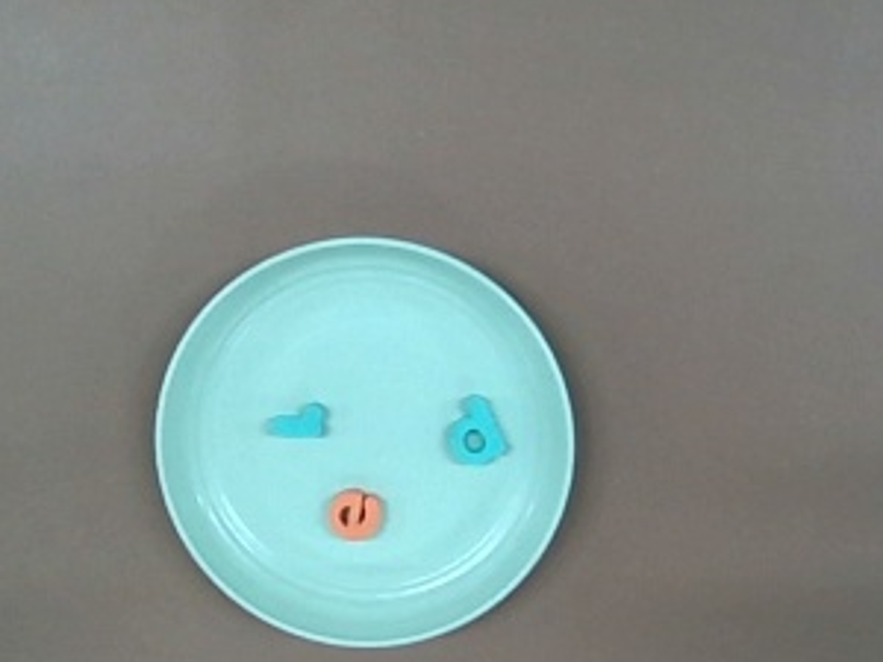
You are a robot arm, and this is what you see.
- the blue plate distance from viewpoint: 56.1 centimetres.
- the blue plate breadth: 19.8 centimetres.
